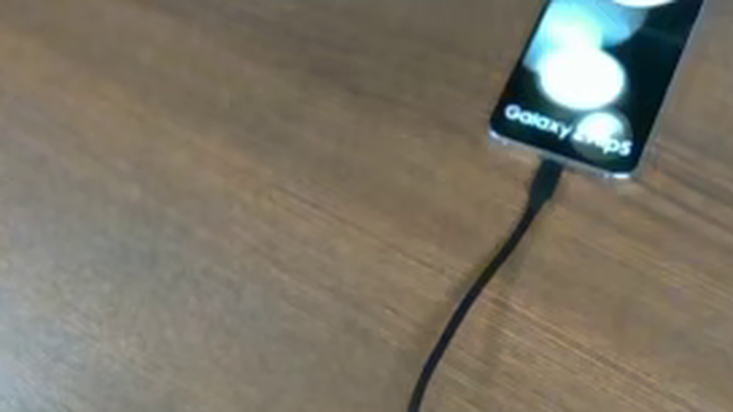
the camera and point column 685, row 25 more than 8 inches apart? yep
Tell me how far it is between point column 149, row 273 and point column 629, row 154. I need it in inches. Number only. 9.0
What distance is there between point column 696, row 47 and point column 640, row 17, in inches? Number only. 1.2
